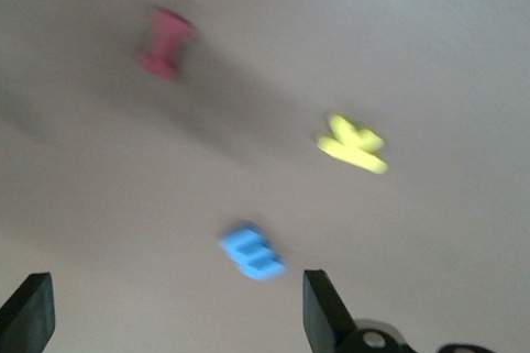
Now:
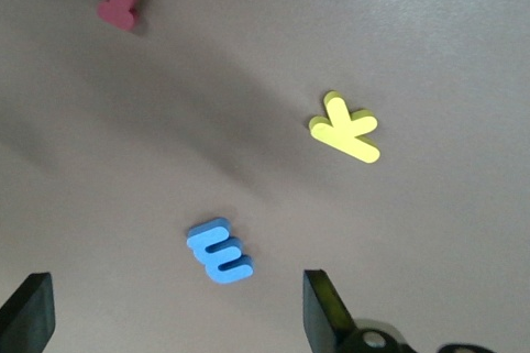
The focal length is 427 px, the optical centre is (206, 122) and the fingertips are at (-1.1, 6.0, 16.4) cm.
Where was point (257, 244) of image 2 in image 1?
[286, 244]
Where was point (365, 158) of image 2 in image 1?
[376, 170]
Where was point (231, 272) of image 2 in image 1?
[264, 269]
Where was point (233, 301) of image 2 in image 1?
[269, 297]
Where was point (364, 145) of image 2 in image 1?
[373, 159]
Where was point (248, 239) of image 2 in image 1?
[277, 240]
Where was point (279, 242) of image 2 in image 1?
[305, 242]
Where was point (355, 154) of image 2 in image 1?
[366, 166]
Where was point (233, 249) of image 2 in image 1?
[263, 249]
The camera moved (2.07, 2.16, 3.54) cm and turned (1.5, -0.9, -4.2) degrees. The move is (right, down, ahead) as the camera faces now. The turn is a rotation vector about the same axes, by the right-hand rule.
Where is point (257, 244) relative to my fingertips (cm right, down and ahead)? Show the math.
In image 1: (286, 244)
Lens distortion: small
Corrected for the turn = (286, 244) rotated by (-1.5, 0.9, 4.2) degrees = (284, 262)
Shift in x = 284 - 257 = 27 px
Pixels from centre = 284 - 206 = 78 px
Depth = (focal length * move right - pixels from centre * move ahead) / shift = (427 * 2.07 - 78 * 3.54) / 27 = (883.89 - 276.12) / 27 = 607.77 / 27 = 22.5 cm
Right of the camera = (x - centre x) * depth / focal length = (257 - 206) * 22.5 / 427 = 2.7 cm
Down from the camera = (y - centre y) * depth / focal length = (244 - 122) * 22.5 / 427 = 6.4 cm
From the fingertips = (right, down, depth) - fingertips = (2.7, 6.4, 22.5) - (-1.1, 6.0, 16.4) = (3.8, 0.4, 6.1) cm
Between the fingers? no
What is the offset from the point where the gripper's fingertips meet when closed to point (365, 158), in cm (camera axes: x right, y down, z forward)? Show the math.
In image 1: (376, 170)
Lens distortion: small
Corrected for the turn = (376, 170) rotated by (-1.5, 0.9, 4.2) degrees = (380, 194)
Shift in y = 194 - 158 = 36 px
Pixels from centre = 194 - 122 = 72 px
Depth = (focal length * move down - pixels from centre * move ahead) / shift = (427 * 2.16 - 72 * 3.54) / 36 = (922.32 - 254.88) / 36 = 667.44 / 36 = 18.5 cm
Right of the camera = (x - centre x) * depth / focal length = (365 - 206) * 18.5 / 427 = 6.9 cm
Down from the camera = (y - centre y) * depth / focal length = (158 - 122) * 18.5 / 427 = 1.6 cm
From the fingertips = (right, down, depth) - fingertips = (6.9, 1.6, 18.5) - (-1.1, 6.0, 16.4) = (8.0, -4.4, 2.1) cm
Between the fingers? no
